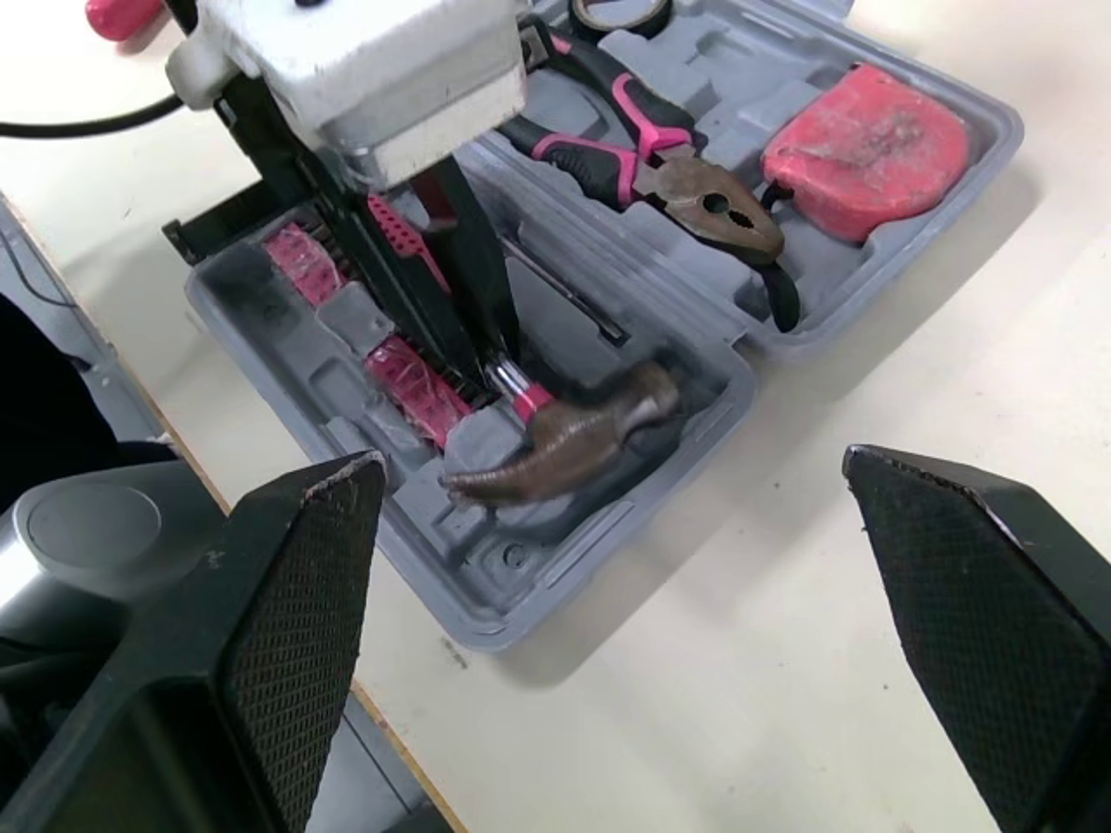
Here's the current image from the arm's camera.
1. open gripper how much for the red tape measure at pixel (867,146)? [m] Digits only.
0.058
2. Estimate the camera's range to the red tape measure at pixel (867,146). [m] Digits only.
0.222
